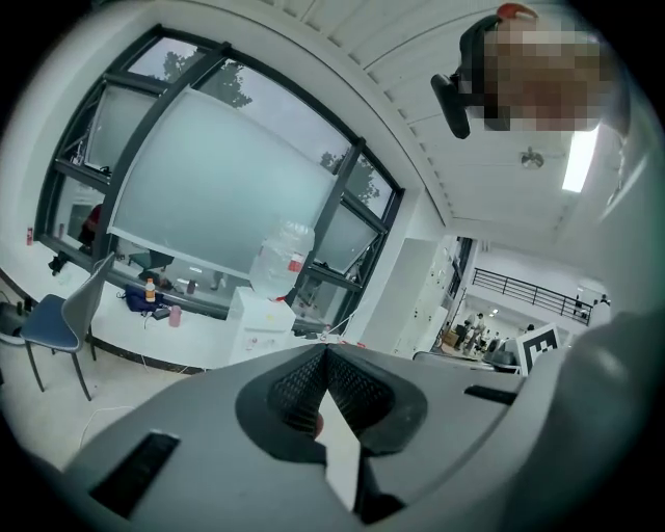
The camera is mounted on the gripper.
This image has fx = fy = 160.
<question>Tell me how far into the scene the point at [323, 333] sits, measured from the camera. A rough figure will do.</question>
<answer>Roughly 1.6m.</answer>
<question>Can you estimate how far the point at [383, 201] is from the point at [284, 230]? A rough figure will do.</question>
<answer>Roughly 1.7m.</answer>
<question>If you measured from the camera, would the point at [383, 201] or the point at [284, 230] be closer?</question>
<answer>The point at [284, 230].</answer>
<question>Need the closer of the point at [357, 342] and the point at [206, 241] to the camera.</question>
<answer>The point at [206, 241].</answer>
